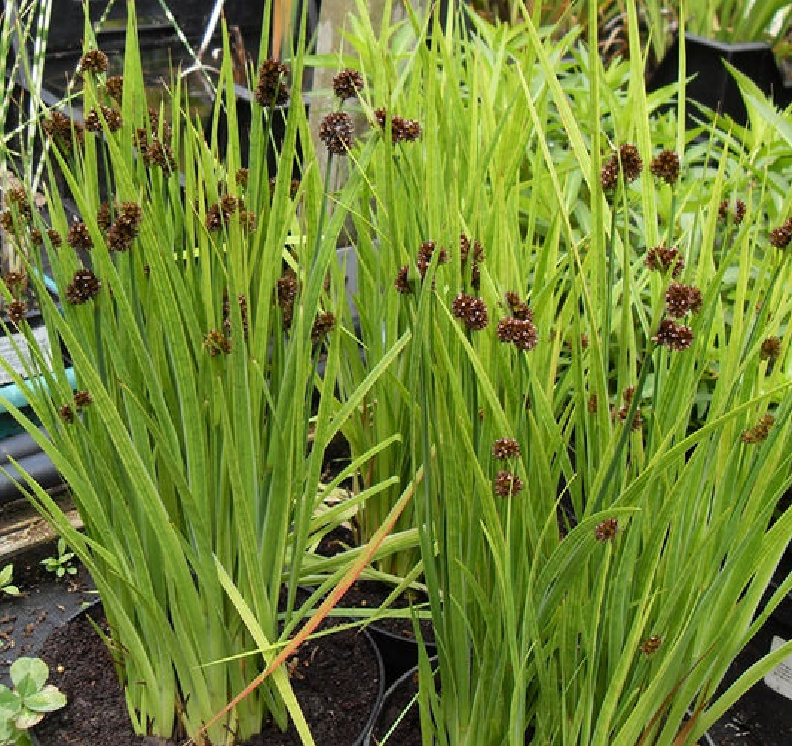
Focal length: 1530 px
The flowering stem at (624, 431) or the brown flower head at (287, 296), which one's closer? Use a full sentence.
Out of the brown flower head at (287, 296) and the flowering stem at (624, 431), closest to the camera is the flowering stem.
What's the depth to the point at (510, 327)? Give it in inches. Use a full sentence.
The camera is separated from the point at (510, 327) by 20.9 inches.
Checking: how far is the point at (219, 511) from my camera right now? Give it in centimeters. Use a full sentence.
The depth of the point at (219, 511) is 64.4 centimeters.
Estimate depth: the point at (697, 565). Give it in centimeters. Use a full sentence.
In camera coordinates, the point at (697, 565) has a depth of 59.0 centimeters.
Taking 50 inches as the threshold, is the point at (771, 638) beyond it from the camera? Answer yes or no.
no
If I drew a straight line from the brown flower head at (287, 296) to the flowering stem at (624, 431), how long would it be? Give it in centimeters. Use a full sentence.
The flowering stem at (624, 431) lies at a distance from the brown flower head at (287, 296) of about 17.0 centimeters.
